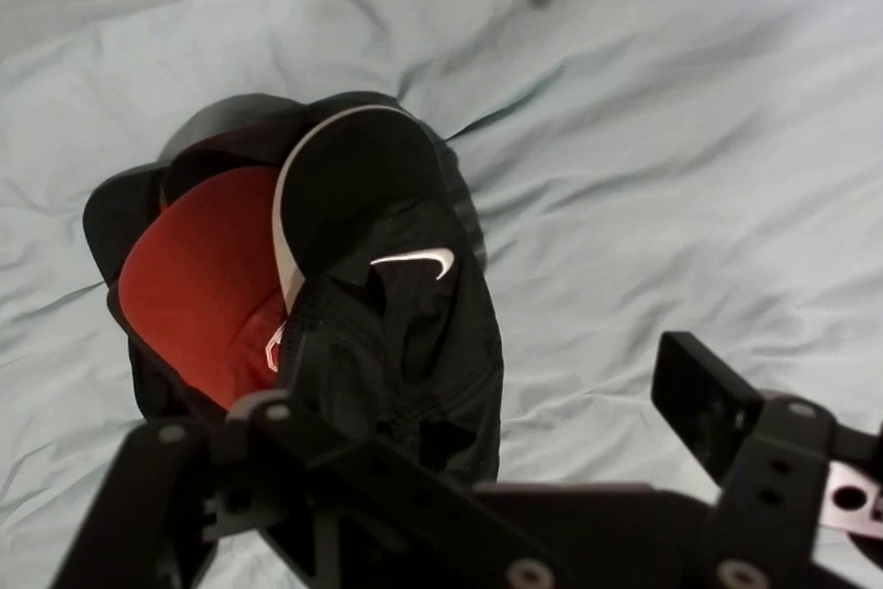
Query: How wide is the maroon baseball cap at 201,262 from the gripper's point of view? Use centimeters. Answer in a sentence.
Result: The maroon baseball cap at 201,262 has a width of 9.4 centimeters.
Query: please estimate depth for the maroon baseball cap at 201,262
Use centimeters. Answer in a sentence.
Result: From the lens, the maroon baseball cap at 201,262 is about 32.3 centimeters away.
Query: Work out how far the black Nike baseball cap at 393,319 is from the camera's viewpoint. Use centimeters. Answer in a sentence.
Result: In camera coordinates, the black Nike baseball cap at 393,319 has a depth of 33.9 centimeters.
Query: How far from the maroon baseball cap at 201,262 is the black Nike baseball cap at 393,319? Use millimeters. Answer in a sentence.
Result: Measured in 3D, the distance from the black Nike baseball cap at 393,319 to the maroon baseball cap at 201,262 is 110 millimeters.
